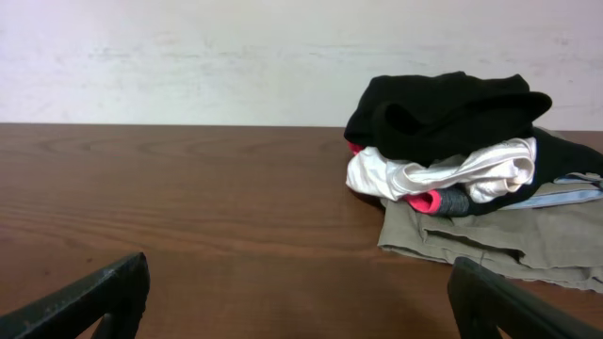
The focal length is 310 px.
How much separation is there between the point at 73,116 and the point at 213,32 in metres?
0.380

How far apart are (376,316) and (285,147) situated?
0.336 m

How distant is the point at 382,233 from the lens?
0.319m

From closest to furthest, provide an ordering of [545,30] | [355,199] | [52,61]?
[355,199], [545,30], [52,61]

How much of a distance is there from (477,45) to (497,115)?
0.907 ft

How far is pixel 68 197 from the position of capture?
0.423 metres

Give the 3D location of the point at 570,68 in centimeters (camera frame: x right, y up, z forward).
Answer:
(46.9, 17.2, 52.2)

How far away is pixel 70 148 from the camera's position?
0.556 metres

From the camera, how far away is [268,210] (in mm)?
391

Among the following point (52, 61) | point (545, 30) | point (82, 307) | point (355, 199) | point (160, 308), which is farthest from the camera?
point (52, 61)

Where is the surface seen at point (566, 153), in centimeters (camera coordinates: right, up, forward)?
(30.1, 1.7, 34.0)

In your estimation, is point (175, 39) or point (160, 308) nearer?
point (160, 308)

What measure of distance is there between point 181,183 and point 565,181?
485 millimetres

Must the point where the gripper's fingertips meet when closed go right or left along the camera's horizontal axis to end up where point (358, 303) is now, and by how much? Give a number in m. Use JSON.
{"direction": "right", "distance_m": 0.054}

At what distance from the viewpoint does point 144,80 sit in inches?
23.77

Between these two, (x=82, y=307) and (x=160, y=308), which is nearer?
(x=82, y=307)

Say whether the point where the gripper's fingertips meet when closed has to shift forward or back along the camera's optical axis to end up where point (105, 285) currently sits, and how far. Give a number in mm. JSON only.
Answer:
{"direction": "back", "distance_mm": 20}

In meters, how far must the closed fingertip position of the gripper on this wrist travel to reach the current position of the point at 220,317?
0.205

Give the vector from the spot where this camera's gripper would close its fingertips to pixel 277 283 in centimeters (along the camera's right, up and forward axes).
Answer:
(-2.0, -7.6, 19.8)

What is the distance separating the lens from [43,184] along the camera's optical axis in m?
0.453

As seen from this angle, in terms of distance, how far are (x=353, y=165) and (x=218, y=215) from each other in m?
0.183

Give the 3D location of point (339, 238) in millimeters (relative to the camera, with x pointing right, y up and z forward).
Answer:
(46, -80, 344)

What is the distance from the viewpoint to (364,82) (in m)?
0.567

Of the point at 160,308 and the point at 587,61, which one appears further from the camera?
the point at 587,61

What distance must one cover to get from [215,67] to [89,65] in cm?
25.8

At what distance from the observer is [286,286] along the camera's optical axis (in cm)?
29.1

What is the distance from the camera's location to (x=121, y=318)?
0.272ft
